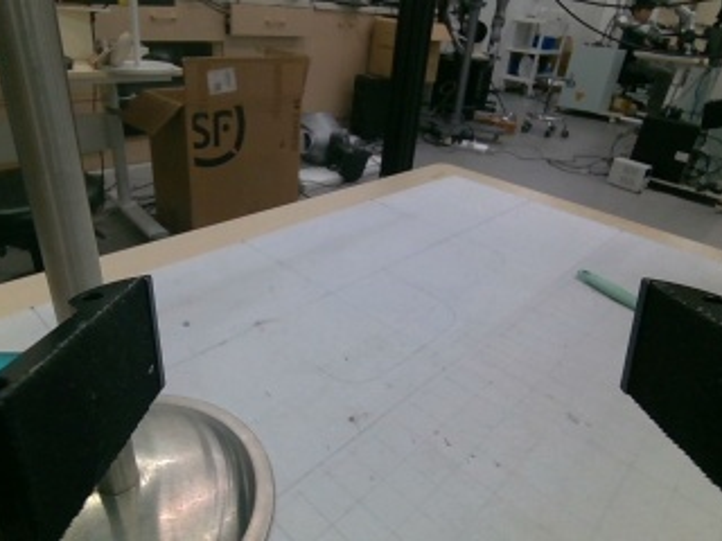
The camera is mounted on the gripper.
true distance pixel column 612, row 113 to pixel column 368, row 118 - 238 centimetres
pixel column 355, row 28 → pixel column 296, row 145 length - 159 centimetres
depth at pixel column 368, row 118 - 330 centimetres
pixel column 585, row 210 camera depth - 72 centimetres
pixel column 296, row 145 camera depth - 196 centimetres
